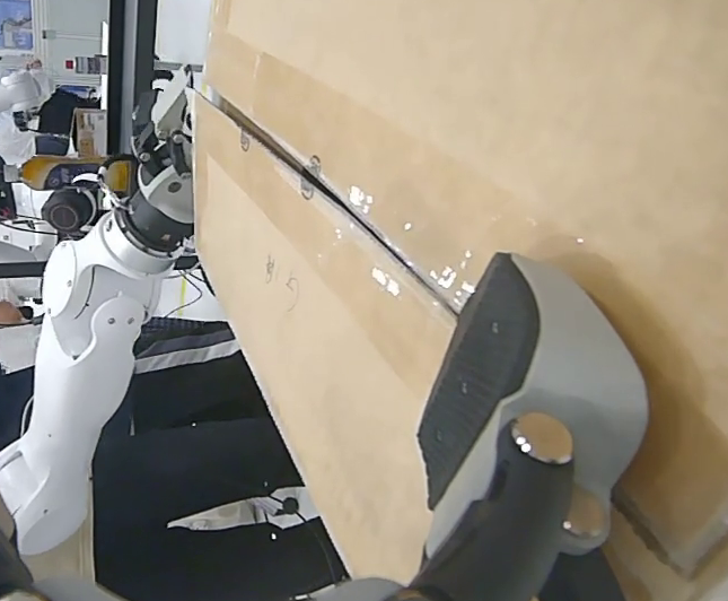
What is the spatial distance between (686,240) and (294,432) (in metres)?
0.18

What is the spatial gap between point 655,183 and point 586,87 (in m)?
0.02

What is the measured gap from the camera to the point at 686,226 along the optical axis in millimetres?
94

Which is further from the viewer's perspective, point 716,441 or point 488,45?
point 488,45

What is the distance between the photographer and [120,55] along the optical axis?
32.73 inches

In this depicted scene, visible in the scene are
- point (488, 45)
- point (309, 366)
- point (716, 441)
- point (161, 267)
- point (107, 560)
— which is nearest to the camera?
point (716, 441)

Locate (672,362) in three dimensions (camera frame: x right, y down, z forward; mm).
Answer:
(47, 10, 96)

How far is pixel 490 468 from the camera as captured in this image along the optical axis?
80 millimetres

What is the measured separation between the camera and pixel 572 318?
9.3 centimetres

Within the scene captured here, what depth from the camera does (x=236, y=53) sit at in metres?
0.24

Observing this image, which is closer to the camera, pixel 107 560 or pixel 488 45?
pixel 488 45

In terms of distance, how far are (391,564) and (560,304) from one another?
0.398 feet

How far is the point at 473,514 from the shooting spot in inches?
3.01

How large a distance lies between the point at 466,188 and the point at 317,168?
7.3 centimetres

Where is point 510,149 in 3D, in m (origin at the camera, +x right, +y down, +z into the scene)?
(0.030, -0.030, 0.116)

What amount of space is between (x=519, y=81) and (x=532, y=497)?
78mm

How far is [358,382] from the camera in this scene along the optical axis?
0.608 ft

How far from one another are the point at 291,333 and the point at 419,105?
117 mm

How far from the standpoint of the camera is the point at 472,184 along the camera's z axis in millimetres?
126

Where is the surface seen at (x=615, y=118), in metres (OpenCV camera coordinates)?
(0.043, -0.031, 0.100)

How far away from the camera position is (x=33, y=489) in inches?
19.98

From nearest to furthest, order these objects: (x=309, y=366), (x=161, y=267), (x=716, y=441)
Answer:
(x=716, y=441) < (x=309, y=366) < (x=161, y=267)

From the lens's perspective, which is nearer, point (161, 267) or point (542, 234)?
point (542, 234)
